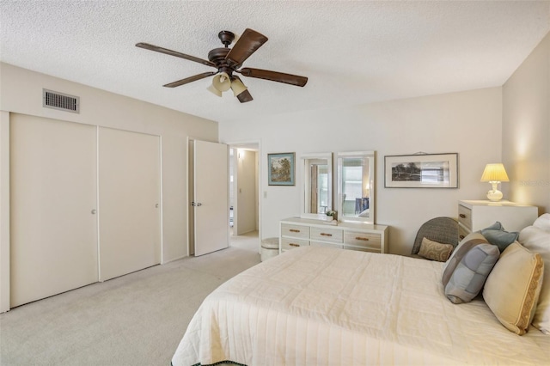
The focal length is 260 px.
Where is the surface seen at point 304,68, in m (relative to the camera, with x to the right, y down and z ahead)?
(0.30, -1.15, 2.64)

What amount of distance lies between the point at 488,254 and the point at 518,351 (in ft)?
1.62

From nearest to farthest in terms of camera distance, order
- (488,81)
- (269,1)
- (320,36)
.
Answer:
(269,1) < (320,36) < (488,81)

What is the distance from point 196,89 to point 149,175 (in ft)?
5.11

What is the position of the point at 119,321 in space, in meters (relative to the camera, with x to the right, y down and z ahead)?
(-1.44, 1.28, 2.42)

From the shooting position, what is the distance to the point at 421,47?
2207 mm

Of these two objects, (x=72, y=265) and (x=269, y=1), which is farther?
(x=72, y=265)

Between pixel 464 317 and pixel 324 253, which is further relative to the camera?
pixel 324 253

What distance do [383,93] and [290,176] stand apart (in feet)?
6.21

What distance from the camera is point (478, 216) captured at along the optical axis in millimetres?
2369

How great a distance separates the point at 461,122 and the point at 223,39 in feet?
9.85

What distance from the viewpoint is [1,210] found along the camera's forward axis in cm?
257

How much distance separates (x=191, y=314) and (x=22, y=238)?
196 centimetres

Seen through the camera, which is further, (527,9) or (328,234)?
(328,234)

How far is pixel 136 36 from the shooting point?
2057mm

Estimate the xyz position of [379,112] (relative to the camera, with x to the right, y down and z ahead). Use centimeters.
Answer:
(148, -100, 371)

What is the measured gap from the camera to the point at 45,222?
9.53ft

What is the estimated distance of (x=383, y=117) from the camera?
3688 millimetres

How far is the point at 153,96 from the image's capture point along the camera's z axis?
3.57 metres

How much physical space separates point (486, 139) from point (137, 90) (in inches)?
171

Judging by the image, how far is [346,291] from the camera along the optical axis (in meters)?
1.62

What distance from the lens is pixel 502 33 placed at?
1.98m

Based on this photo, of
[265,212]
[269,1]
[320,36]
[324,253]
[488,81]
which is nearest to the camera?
[269,1]
